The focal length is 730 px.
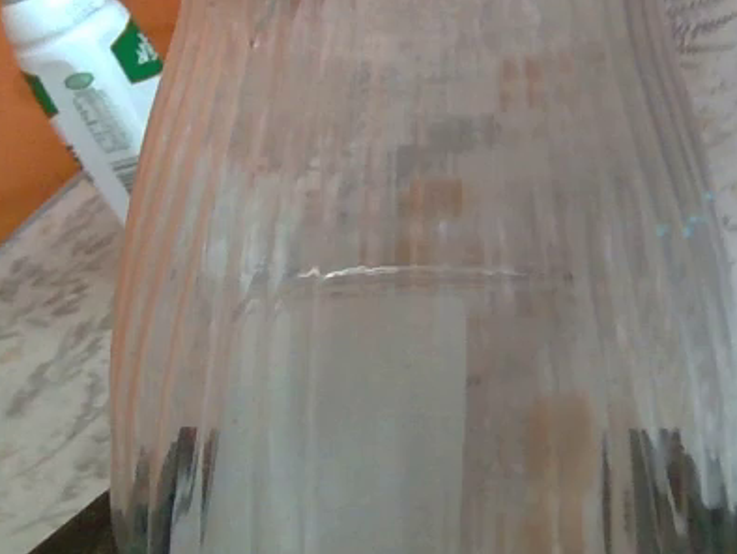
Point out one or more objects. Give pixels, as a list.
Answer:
- clear ribbed bottle (429, 330)

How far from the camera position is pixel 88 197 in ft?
1.82

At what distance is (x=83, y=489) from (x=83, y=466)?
0.042 ft

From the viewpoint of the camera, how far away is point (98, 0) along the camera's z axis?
0.31 metres

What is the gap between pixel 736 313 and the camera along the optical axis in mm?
276

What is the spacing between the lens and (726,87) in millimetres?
381

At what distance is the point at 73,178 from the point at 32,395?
0.25 meters

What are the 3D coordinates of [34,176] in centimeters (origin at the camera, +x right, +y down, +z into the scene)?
(-27.0, -8.2, 60.2)

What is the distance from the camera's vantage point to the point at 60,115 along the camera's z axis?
321 mm

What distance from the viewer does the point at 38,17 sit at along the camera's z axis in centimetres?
29.8

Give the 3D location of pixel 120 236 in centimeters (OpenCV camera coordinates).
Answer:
(-16.4, -2.7, 49.4)

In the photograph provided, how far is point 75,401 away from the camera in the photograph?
15.21 inches

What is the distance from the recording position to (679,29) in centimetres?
43.8
